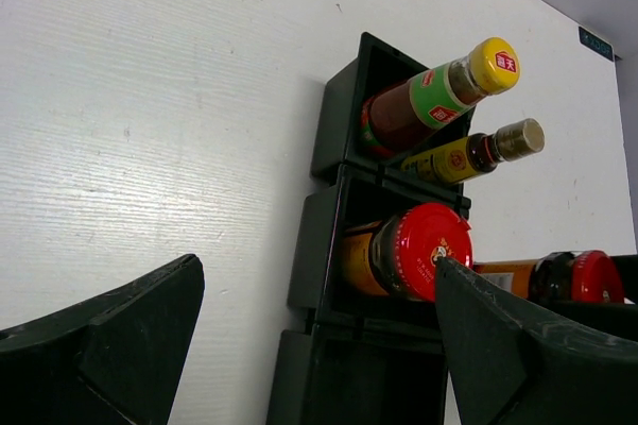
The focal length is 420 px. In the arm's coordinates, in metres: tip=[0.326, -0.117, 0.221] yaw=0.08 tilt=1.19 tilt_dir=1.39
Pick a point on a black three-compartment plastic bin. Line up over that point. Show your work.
Black three-compartment plastic bin: pixel (359, 389)
Where the gripper would land: (184, 290)
Error right in the picture ≈ 0.164 m
Error up in the picture ≈ -0.084 m
Picture right, in the arm's axes = (cos(yaw), sin(yaw)) = (cos(0.08), sin(0.08)) = (0.997, 0.080)
Picture up, in the arm's axes = (-sin(yaw), cos(yaw)) = (-0.080, 0.997)
Move = error right × picture right + error up × picture up = 0.164 × (0.997, 0.080) + (-0.084) × (-0.080, 0.997) = (0.170, -0.071) m
New position = tip + move = (0.326, -0.117) + (0.170, -0.071) = (0.496, -0.188) m
Distance to move = √(0.170² + (-0.071)²) = 0.184 m
Already lined up (within 0.02 m)? 0.184 ≥ 0.02, so no
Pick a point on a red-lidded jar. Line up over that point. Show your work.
Red-lidded jar: pixel (390, 255)
Where the gripper would land: (184, 290)
Error right in the picture ≈ 0.098 m
Error up in the picture ≈ 0.020 m
Picture right, in the arm's axes = (cos(yaw), sin(yaw)) = (cos(0.08), sin(0.08)) = (0.997, 0.080)
Picture up, in the arm's axes = (-sin(yaw), cos(yaw)) = (-0.080, 0.997)
Move = error right × picture right + error up × picture up = 0.098 × (0.997, 0.080) + 0.020 × (-0.080, 0.997) = (0.096, 0.028) m
New position = tip + move = (0.326, -0.117) + (0.096, 0.028) = (0.422, -0.089) m
Distance to move = √(0.096² + 0.028²) = 0.100 m
Already lined up (within 0.02 m)? 0.100 ≥ 0.02, so no
